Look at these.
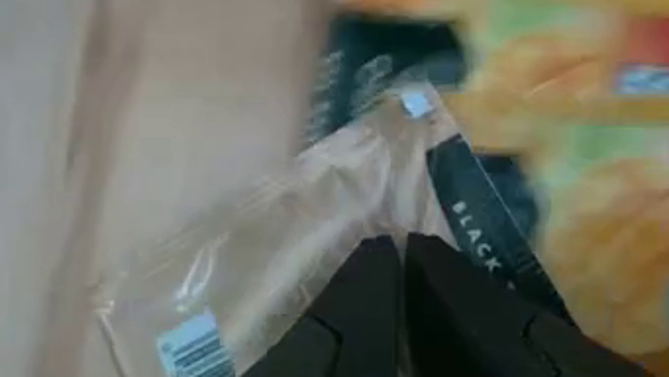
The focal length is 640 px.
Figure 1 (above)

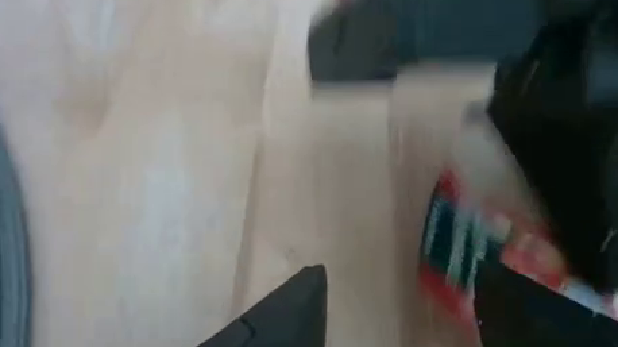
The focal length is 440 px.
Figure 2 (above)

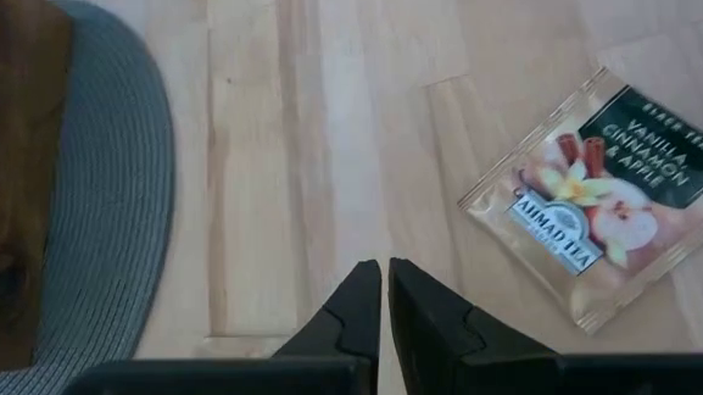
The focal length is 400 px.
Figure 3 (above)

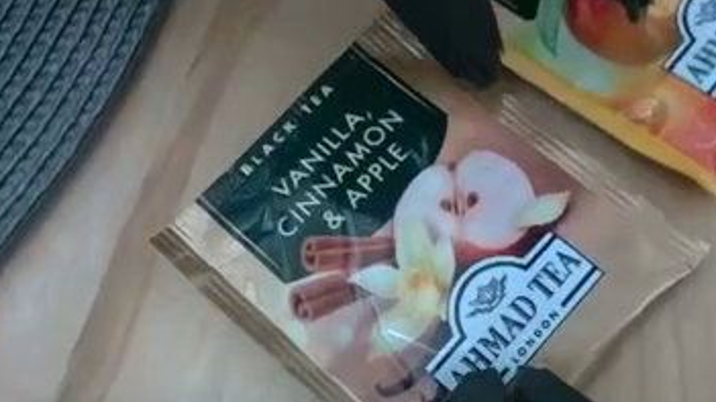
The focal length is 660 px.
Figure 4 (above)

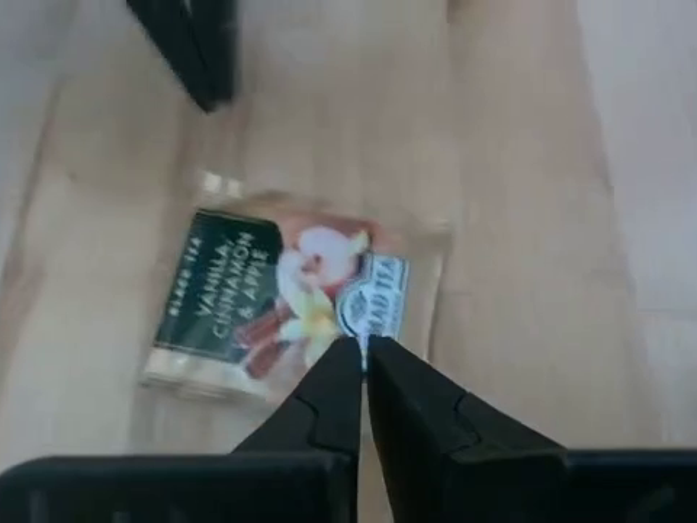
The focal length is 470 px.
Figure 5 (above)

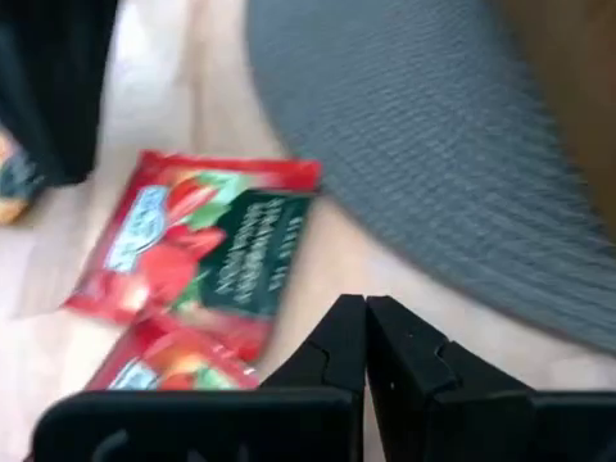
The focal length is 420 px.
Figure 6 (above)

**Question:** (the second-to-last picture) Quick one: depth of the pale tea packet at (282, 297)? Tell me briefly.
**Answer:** About 13.6 centimetres.

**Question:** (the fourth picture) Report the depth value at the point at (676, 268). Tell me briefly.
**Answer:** Looks like 9.7 centimetres.

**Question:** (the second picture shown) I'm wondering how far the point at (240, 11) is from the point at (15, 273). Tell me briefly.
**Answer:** Around 13.0 centimetres, point to point.

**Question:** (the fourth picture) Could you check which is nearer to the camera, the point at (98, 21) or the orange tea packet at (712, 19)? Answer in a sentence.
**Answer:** Pretty sure it's the orange tea packet at (712, 19).

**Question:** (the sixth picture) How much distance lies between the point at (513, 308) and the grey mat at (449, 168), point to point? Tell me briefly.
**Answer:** About 4.6 centimetres apart.

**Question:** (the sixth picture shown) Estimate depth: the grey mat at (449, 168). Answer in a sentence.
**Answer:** I'd estimate 12.7 centimetres.

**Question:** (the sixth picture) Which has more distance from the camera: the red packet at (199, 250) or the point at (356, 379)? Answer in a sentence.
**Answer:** The red packet at (199, 250) lies farther out.

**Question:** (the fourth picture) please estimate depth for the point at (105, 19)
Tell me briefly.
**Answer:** About 14.1 centimetres from the camera.

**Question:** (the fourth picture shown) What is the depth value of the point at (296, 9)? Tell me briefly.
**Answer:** 13.3 centimetres, roughly.

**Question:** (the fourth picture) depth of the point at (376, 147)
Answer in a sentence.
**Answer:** I'd say 11.8 centimetres.

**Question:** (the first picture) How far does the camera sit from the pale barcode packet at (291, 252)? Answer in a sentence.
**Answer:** It's 11.4 centimetres away.

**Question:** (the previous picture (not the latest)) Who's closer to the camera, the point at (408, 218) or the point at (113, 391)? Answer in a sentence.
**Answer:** The nearer one is the point at (113, 391).

